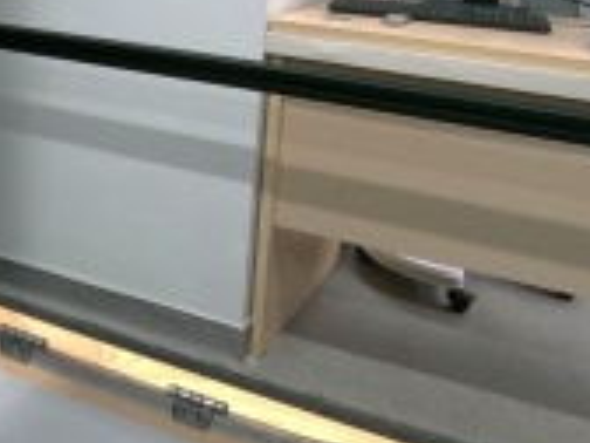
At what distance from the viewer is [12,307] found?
70.06 inches

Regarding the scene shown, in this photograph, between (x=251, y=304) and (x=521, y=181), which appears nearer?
(x=521, y=181)

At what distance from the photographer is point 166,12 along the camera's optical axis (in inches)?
57.34

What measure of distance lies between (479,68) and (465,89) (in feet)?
0.142

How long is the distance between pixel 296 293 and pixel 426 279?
36.4 cm

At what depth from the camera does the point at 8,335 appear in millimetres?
376

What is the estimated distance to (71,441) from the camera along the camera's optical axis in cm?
38.7

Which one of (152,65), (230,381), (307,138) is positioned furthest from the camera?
(230,381)

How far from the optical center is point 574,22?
1623mm

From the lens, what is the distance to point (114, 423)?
36.2cm

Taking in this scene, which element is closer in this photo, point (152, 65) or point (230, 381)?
point (152, 65)

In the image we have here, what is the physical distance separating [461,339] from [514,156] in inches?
26.14

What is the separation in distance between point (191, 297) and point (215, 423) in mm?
1357

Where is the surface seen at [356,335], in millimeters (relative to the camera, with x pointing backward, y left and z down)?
(-1850, -142, 274)

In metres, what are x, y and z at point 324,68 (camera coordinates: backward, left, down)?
(-1.392, -0.050, -0.276)

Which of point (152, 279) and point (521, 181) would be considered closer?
point (521, 181)

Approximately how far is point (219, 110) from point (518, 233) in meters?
0.610

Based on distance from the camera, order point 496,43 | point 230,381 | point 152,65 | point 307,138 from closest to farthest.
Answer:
point 152,65 < point 496,43 < point 307,138 < point 230,381

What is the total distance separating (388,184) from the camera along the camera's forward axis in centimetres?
147.1

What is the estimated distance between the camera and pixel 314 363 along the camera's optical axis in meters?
1.720

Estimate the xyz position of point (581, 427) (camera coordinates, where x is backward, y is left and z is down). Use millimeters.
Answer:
(-1606, -578, 419)

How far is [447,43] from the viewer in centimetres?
132.5

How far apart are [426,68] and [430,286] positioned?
946 millimetres
